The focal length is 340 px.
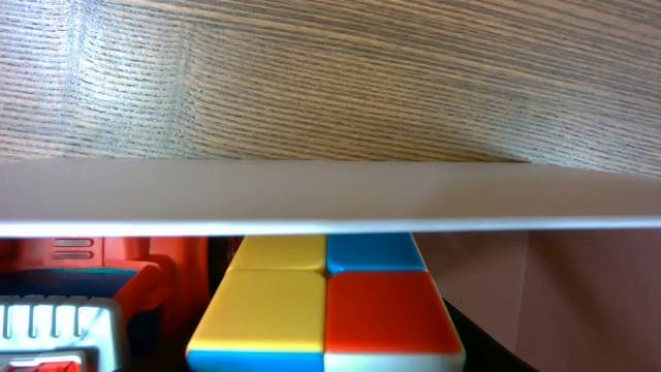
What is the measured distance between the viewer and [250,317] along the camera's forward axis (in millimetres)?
64

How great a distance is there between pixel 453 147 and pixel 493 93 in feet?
0.088

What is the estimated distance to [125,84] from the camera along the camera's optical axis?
122 mm

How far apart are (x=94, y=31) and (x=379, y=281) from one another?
0.129 meters

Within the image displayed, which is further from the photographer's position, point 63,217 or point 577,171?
point 577,171

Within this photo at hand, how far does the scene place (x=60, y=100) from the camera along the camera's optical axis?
120 millimetres

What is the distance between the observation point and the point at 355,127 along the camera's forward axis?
133mm

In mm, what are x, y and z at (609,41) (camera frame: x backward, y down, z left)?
(-138, -60, -116)

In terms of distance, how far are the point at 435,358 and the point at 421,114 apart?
0.324ft

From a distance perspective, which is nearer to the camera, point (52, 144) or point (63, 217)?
point (63, 217)

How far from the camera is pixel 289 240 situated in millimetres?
88

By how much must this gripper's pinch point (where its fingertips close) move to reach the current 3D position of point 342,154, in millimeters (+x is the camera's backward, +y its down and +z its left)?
(-39, -47, -5)

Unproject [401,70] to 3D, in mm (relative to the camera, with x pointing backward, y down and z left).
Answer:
(-131, -45, -27)

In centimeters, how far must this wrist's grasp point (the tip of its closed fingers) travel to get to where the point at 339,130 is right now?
6.7

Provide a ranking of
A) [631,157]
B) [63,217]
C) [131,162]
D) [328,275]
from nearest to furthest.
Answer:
[63,217], [328,275], [131,162], [631,157]

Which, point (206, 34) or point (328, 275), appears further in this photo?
point (206, 34)

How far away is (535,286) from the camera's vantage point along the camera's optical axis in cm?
14.9

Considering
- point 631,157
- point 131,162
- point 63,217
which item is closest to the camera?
point 63,217

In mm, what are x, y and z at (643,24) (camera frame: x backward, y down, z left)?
(-139, -68, -130)

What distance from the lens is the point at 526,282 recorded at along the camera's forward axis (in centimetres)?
15.1

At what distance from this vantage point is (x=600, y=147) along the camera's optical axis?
145mm

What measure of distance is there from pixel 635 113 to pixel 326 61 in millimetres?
136

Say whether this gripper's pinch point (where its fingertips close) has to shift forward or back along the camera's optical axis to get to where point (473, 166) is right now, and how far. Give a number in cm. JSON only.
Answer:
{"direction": "forward", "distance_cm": 3.0}

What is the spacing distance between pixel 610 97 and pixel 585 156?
2.7 centimetres

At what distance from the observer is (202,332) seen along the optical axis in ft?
0.200

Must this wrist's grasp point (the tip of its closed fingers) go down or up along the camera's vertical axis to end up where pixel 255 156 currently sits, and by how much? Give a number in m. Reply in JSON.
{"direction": "up", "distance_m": 0.045}

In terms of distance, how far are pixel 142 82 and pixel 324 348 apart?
4.51 inches
